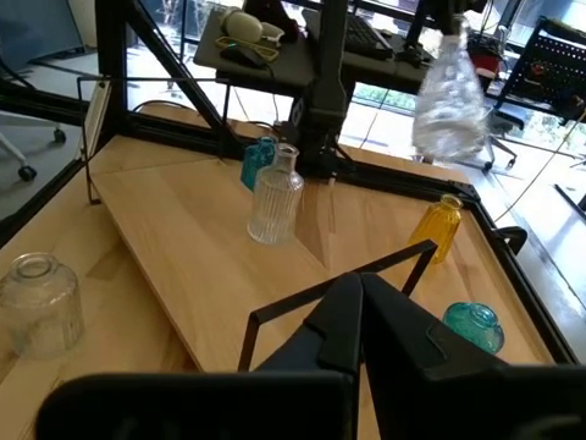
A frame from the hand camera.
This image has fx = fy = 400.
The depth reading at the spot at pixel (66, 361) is 39.9 cm.
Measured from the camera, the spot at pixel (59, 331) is 38.5 cm away.
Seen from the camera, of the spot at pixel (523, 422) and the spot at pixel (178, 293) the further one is the spot at pixel (178, 293).
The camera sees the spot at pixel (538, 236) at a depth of 256.8 cm.
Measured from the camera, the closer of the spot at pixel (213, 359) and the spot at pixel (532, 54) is the spot at pixel (213, 359).
